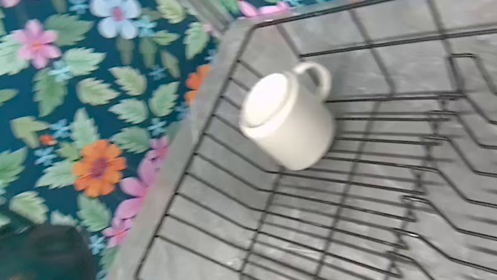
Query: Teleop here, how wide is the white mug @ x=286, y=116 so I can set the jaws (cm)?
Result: 11 cm
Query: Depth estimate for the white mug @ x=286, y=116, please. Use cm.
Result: 43 cm
